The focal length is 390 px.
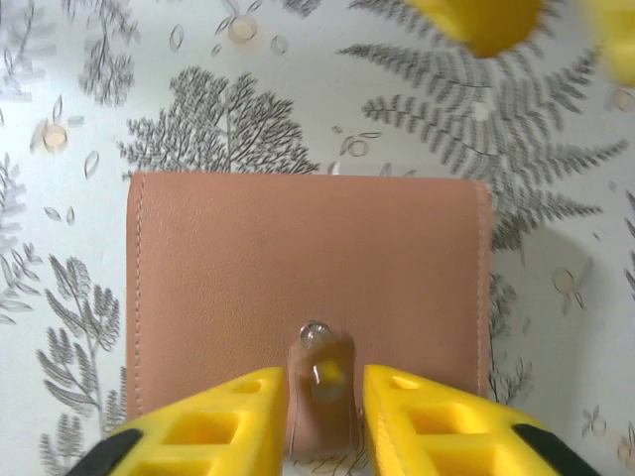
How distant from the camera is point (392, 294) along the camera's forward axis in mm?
110

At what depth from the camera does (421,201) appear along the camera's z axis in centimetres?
11.3

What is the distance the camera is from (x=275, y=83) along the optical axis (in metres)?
0.133

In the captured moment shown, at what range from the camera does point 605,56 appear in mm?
146

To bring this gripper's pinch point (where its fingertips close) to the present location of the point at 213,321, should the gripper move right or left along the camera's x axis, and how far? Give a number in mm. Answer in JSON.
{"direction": "left", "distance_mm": 31}

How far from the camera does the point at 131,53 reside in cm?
13.0

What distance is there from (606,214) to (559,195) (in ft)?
0.065

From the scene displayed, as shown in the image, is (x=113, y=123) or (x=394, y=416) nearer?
(x=394, y=416)

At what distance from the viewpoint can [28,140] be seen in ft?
0.409

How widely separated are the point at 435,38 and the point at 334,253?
9.1 centimetres

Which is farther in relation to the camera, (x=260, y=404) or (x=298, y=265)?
(x=298, y=265)

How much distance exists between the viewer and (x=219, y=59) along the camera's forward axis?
0.434ft

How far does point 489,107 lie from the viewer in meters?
0.140

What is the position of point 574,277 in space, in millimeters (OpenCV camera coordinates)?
(92, 14, 139)

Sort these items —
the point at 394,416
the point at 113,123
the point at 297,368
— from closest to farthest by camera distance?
the point at 394,416 → the point at 297,368 → the point at 113,123

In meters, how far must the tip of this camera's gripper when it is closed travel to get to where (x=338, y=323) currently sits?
0.019

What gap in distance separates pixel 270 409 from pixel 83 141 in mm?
108

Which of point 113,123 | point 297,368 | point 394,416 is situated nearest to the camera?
point 394,416

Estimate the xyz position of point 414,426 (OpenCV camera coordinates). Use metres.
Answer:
(0.016, 0.033, 0.067)

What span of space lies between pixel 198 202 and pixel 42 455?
0.305 feet

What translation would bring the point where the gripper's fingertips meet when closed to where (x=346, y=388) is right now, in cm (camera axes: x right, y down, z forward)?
(0.6, 0.5, 1.0)

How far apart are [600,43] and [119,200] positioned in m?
0.185

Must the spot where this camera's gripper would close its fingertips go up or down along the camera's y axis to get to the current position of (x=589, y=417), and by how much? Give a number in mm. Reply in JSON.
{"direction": "down", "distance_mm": 28}

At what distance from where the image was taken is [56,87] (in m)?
0.127

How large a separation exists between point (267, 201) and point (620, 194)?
0.131 m

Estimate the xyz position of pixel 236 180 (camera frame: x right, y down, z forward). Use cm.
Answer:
(-2.4, -1.6, 11.0)

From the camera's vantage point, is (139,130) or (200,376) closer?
(200,376)
